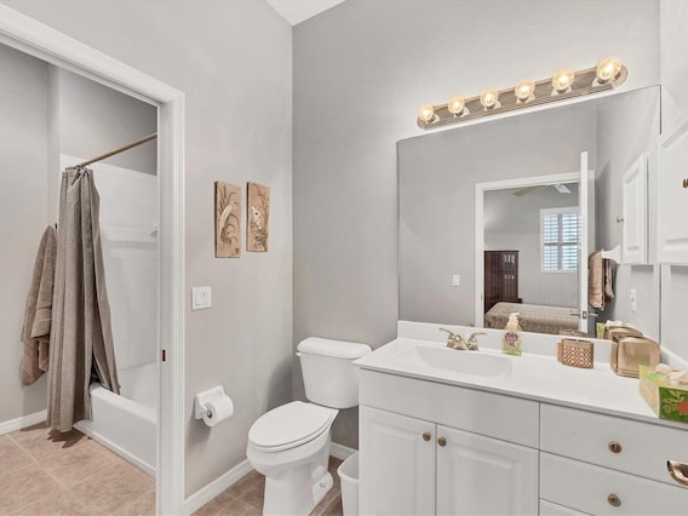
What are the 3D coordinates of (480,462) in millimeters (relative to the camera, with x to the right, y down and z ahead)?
(504, 754, 1259)

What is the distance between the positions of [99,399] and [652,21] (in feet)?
11.9

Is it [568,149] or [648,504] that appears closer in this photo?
[648,504]

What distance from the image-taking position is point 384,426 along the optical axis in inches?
57.6

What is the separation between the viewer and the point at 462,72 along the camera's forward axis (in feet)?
5.99

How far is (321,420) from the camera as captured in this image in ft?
5.64

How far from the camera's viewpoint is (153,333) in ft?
9.84

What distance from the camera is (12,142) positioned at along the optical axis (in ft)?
8.16

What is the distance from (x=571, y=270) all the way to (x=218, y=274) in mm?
1768

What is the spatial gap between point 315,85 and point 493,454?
7.55ft

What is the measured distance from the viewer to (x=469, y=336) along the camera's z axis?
1.78 metres

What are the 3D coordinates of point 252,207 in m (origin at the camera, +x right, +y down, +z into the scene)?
(-0.56, -0.31, 2.08)

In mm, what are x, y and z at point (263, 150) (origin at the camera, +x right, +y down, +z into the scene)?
(-514, -685, 2178)

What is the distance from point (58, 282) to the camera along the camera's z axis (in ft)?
7.87

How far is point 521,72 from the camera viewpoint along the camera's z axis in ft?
5.51

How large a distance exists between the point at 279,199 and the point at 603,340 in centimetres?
193

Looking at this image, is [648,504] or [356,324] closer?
[648,504]

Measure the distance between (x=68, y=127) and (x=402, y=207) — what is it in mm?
2631

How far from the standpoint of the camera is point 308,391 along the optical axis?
2.06 metres

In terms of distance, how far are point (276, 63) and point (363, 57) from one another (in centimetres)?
60

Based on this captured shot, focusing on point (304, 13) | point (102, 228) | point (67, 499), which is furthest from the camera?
point (102, 228)

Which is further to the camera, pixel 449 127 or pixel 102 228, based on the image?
pixel 102 228

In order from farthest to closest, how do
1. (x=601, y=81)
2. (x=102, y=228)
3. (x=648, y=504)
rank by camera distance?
(x=102, y=228) > (x=601, y=81) > (x=648, y=504)
